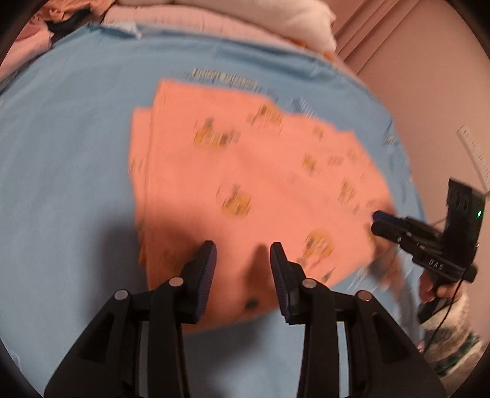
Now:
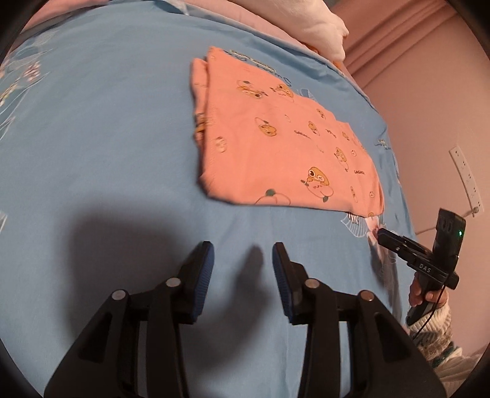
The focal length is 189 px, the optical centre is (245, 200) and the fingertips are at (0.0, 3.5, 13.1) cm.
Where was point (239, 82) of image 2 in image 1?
[197, 126]
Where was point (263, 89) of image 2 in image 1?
[234, 125]
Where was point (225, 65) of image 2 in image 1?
[179, 103]
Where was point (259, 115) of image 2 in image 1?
[225, 180]
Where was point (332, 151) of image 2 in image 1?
[337, 192]
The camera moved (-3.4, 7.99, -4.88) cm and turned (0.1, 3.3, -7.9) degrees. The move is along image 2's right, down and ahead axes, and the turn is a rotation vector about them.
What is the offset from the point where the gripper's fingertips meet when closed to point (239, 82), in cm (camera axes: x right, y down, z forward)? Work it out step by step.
In image 1: (197, 126)
Lens distortion: significant, but it mostly cancels in the depth
Without the rotation = (197, 126) rotated by (-0.1, -3.3, 7.9) degrees = (196, 119)
Parallax in x = 196 − 239 = -43 px
Pixels from centre = 196 − 245 = -49 px
Depth = (focal length × move right − pixels from centre × move ahead) / parallax = (189 × (-3.4) − (-49) × (-4.88)) / (-43) = (-642.6 − 239.12) / (-43) = -881.72 / (-43) = 20.5 cm
Right of the camera ≈ -0.9 cm
Down from the camera ≈ -15.0 cm
From the fingertips = (right, down, depth) − fingertips = (-0.9, -15.0, 20.5) − (0.0, 3.5, 13.1) = (-0.9, -18.5, 7.4) cm
Would closing now pinch that exact spot? no
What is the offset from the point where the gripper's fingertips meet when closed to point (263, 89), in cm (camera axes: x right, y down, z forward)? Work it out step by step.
In image 1: (234, 125)
Lens distortion: too large to triangulate
Depth ≈ 22.2 cm
Right of the camera ≈ 2.4 cm
Down from the camera ≈ -15.0 cm
From the fingertips = (right, down, depth) − fingertips = (2.4, -15.0, 22.2) − (0.0, 3.5, 13.1) = (2.4, -18.5, 9.1) cm
Would closing now pinch that exact spot? no
